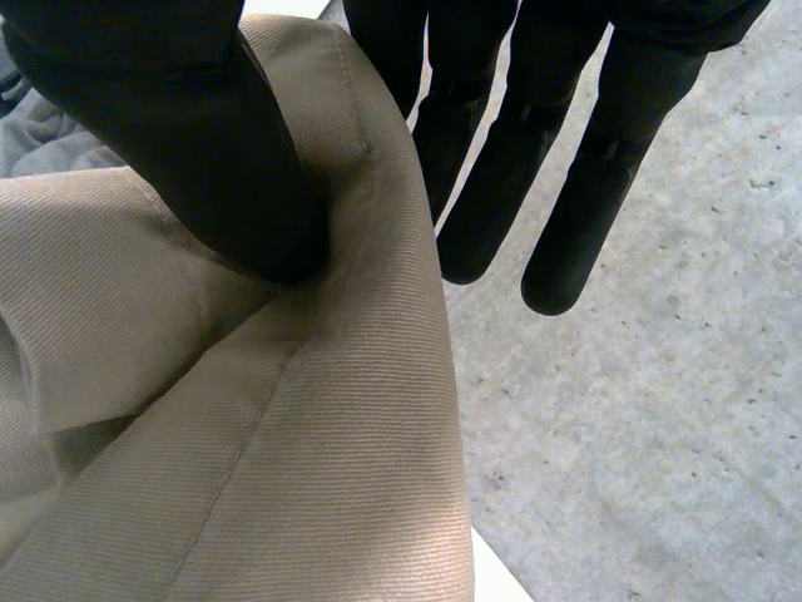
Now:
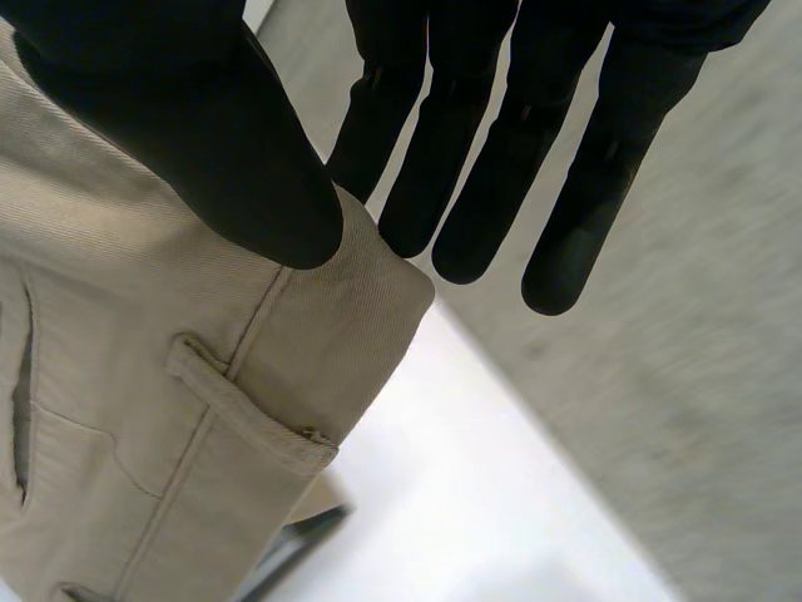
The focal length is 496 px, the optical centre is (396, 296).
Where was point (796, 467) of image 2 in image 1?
out of view
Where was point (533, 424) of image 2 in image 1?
[497, 564]
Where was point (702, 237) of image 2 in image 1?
[647, 364]
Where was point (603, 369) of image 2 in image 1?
[565, 500]
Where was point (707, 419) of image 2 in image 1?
[675, 553]
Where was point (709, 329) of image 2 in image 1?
[665, 456]
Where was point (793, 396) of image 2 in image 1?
[756, 527]
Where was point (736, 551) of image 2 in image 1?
out of view
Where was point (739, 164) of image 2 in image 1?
[672, 296]
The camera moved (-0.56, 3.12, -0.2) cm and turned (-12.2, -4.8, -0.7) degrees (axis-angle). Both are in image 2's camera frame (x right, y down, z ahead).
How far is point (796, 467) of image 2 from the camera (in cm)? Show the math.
Same point in image 1: out of view, so can't triangulate
Depth by eye ≈ 55.8 cm
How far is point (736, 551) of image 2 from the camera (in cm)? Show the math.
Same point in image 1: out of view, so can't triangulate
Depth by eye ≈ 59.6 cm
